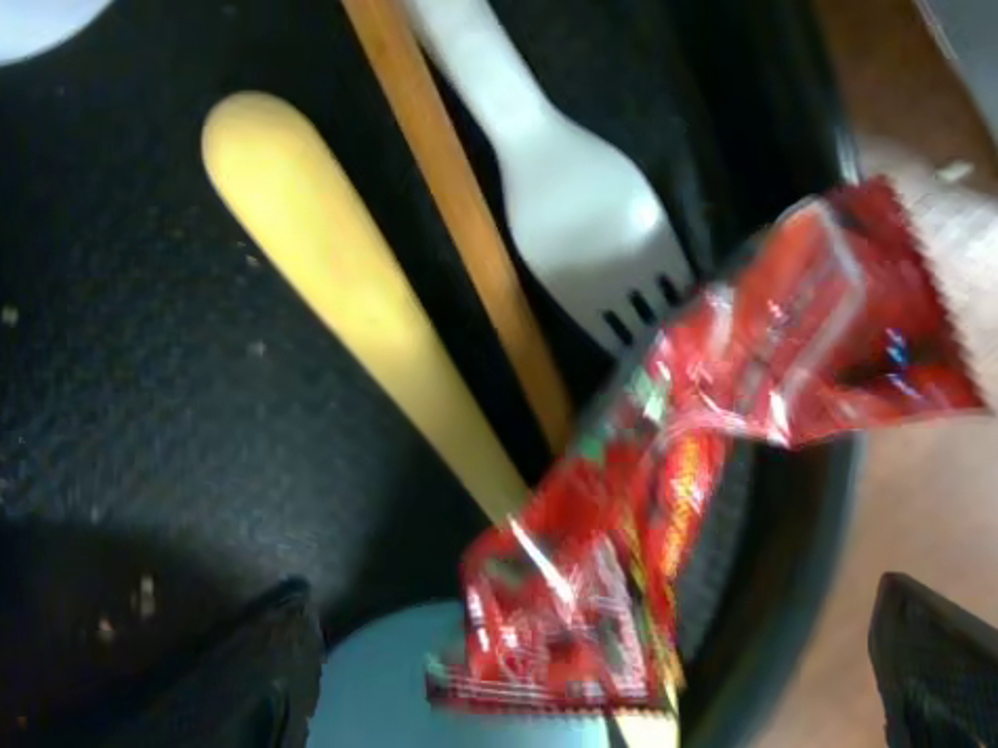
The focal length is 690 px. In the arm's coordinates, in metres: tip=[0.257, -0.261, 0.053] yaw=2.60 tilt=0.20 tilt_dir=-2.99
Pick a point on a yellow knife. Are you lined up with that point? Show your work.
Yellow knife: pixel (347, 286)
Going straight down, the gripper lands at: (582, 556)
Gap right in the picture ~ -0.038 m
Gap up in the picture ~ 0.036 m
Picture right, in the arm's axes = (cos(yaw), sin(yaw)) = (cos(2.60), sin(2.60)) = (-0.857, 0.516)
Picture up, in the arm's axes = (-sin(yaw), cos(yaw)) = (-0.516, -0.857)
Move = gap right * picture right + gap up * picture up = -0.038 * (-0.857, 0.516) + 0.036 * (-0.516, -0.857) = (0.014, -0.050) m
Target = tip + move = (0.257, -0.261) + (0.014, -0.050) = (0.271, -0.311) m
Distance to move = sqrt(0.014**2 + (-0.050)**2) = 0.052 m
Lined up (within 0.02 m)? 0.052 >= 0.02, so no
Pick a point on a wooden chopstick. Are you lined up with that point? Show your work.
Wooden chopstick: pixel (452, 223)
Going straight down, the gripper lands at: (582, 556)
Gap right in the picture ~ -0.019 m
Gap up in the picture ~ 0.048 m
Picture right, in the arm's axes = (cos(yaw), sin(yaw)) = (cos(2.60), sin(2.60)) = (-0.857, 0.516)
Picture up, in the arm's axes = (-sin(yaw), cos(yaw)) = (-0.516, -0.857)
Move = gap right * picture right + gap up * picture up = -0.019 * (-0.857, 0.516) + 0.048 * (-0.516, -0.857) = (-0.008, -0.051) m
Target = tip + move = (0.257, -0.261) + (-0.008, -0.051) = (0.249, -0.312) m
Distance to move = sqrt((-0.008)**2 + (-0.051)**2) = 0.052 m
Lined up (within 0.02 m)? 0.052 >= 0.02, so no
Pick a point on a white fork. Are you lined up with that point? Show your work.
White fork: pixel (557, 181)
Going straight down, the gripper lands at: (582, 556)
Gap right in the picture ~ 0.000 m
Gap up in the picture ~ 0.055 m
Picture right, in the arm's axes = (cos(yaw), sin(yaw)) = (cos(2.60), sin(2.60)) = (-0.857, 0.516)
Picture up, in the arm's axes = (-sin(yaw), cos(yaw)) = (-0.516, -0.857)
Move = gap right * picture right + gap up * picture up = 0.000 * (-0.857, 0.516) + 0.055 * (-0.516, -0.857) = (-0.028, -0.047) m
Target = tip + move = (0.257, -0.261) + (-0.028, -0.047) = (0.229, -0.308) m
Distance to move = sqrt((-0.028)**2 + (-0.047)**2) = 0.055 m
Lined up (within 0.02 m)? 0.055 >= 0.02, so no
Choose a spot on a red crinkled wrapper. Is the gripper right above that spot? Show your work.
Red crinkled wrapper: pixel (715, 433)
Going straight down, the gripper lands at: (582, 556)
Gap right in the picture ~ 0.024 m
Gap up in the picture ~ 0.014 m
Picture right, in the arm's axes = (cos(yaw), sin(yaw)) = (cos(2.60), sin(2.60)) = (-0.857, 0.516)
Picture up, in the arm's axes = (-sin(yaw), cos(yaw)) = (-0.516, -0.857)
Move = gap right * picture right + gap up * picture up = 0.024 * (-0.857, 0.516) + 0.014 * (-0.516, -0.857) = (-0.028, 0.000) m
Target = tip + move = (0.257, -0.261) + (-0.028, 0.000) = (0.229, -0.261) m
Distance to move = sqrt((-0.028)**2 + 0.000**2) = 0.028 m
Lined up (within 0.02 m)? 0.028 >= 0.02, so no
